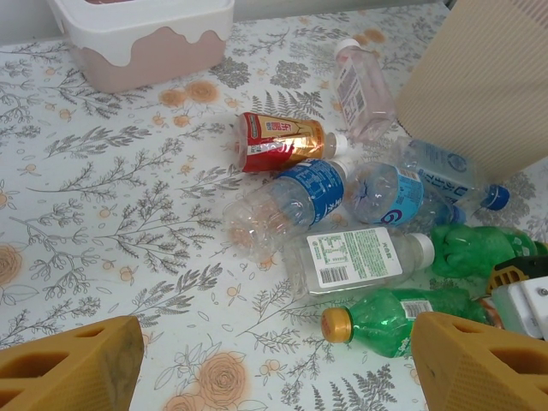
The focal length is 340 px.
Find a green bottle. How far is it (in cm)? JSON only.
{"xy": [381, 318], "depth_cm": 29.6}
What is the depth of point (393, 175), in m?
0.350
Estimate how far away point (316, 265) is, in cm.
31.8
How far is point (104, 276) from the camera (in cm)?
30.8
